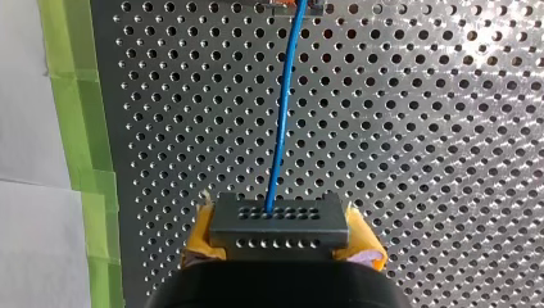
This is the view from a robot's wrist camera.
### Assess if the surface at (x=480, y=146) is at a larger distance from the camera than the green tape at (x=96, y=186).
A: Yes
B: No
B: No

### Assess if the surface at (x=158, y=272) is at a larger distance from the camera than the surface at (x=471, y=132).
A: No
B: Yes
B: Yes

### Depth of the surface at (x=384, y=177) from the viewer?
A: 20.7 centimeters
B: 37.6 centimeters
B: 37.6 centimeters

